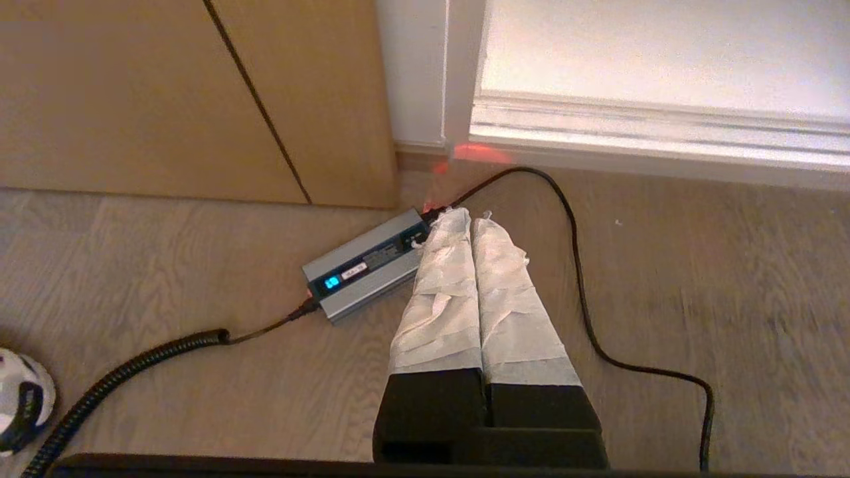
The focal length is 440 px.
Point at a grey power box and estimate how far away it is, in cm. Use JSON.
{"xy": [373, 263], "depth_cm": 71.1}
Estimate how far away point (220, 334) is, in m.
0.68
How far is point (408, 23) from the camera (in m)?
0.56
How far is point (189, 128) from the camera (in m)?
0.60
